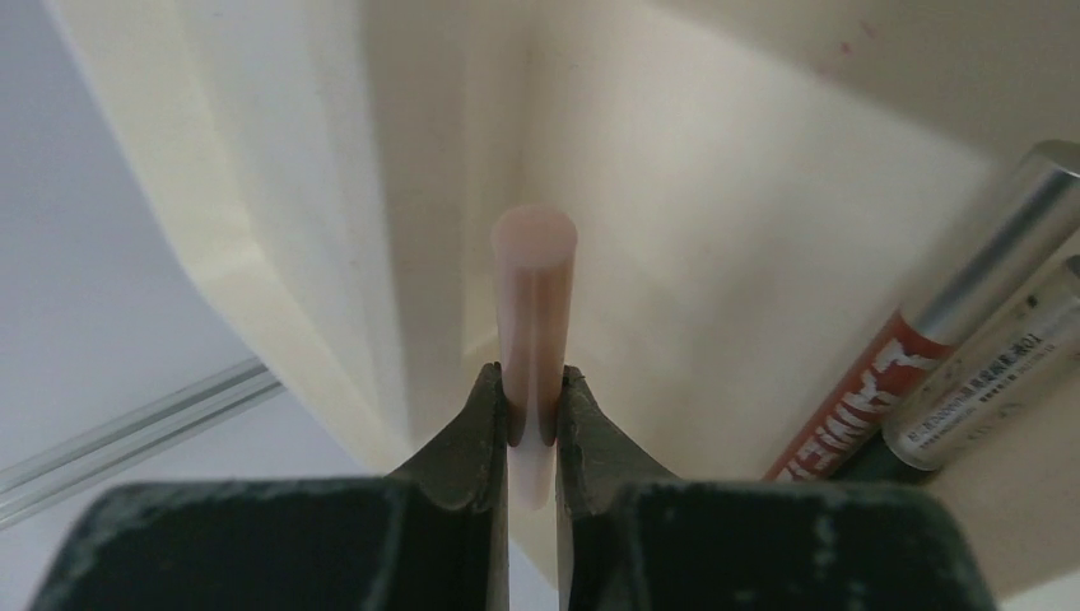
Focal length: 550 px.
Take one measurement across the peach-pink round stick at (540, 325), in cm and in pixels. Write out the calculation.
True span ~ 1.2 cm
Edges: (498, 325), (567, 325)
Span in the image = 567 - 498 = 69 px
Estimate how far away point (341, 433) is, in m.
0.245
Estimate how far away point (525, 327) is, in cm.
9.3
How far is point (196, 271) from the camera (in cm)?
28.8
